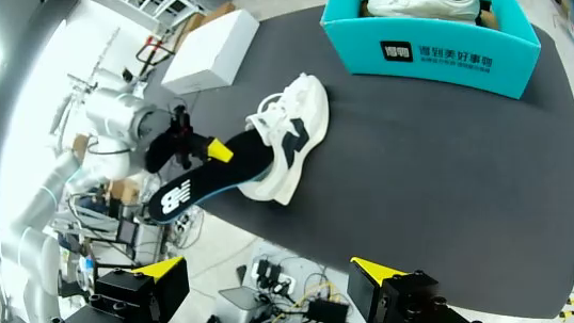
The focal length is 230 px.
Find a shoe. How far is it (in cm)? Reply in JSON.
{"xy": [290, 122], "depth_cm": 41.7}
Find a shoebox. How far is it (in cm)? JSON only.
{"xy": [207, 61], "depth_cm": 63.0}
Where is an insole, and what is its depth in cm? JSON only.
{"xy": [217, 176], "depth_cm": 35.6}
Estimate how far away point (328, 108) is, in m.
0.46
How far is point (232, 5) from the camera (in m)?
1.88
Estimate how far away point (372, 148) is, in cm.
38.6
